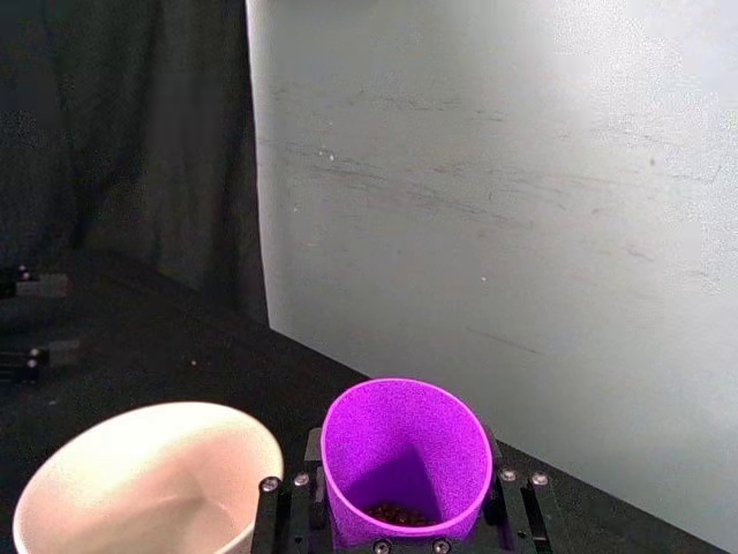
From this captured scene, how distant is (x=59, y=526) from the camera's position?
24.9 centimetres

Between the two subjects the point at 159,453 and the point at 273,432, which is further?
the point at 273,432

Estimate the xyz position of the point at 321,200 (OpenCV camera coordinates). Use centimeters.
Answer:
(-9.1, -14.9, 87.8)

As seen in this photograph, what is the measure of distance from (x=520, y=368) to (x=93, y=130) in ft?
2.704

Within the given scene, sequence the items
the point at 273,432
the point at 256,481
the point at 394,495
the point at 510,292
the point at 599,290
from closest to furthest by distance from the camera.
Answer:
the point at 394,495 < the point at 256,481 < the point at 273,432 < the point at 599,290 < the point at 510,292

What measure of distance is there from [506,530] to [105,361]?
0.490 m

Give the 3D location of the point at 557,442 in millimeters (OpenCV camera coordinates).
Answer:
(302, 264, 721)

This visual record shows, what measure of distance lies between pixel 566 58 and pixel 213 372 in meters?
0.579

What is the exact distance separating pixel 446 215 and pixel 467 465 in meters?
0.609

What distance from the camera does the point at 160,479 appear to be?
12.22 inches

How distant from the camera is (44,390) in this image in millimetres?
441

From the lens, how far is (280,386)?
0.474 meters

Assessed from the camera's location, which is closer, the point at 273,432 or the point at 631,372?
the point at 273,432

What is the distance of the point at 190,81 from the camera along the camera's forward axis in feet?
2.697

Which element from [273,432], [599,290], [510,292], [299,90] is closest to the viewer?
[273,432]

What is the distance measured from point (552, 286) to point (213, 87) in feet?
2.243

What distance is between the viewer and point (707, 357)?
570 millimetres

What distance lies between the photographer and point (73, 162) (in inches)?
30.64

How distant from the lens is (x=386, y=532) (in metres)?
0.114

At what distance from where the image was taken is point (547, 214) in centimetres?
63.9

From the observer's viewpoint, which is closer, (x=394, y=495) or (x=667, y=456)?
(x=394, y=495)

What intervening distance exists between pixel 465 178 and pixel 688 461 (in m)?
0.503

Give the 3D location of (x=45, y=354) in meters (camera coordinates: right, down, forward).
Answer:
(-0.231, 0.055, 0.322)
